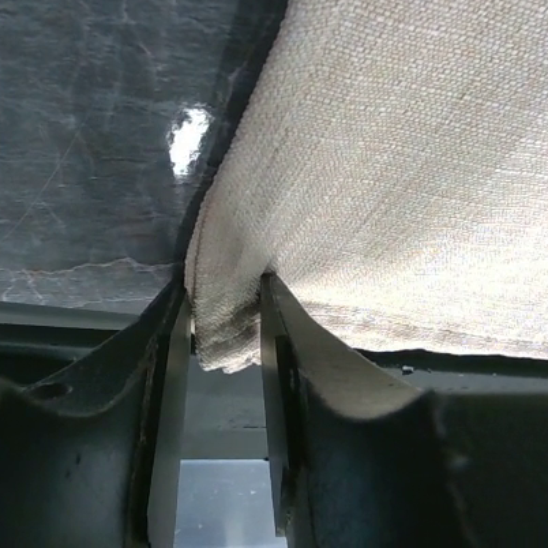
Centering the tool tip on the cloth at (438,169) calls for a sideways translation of 4.6 cm right.
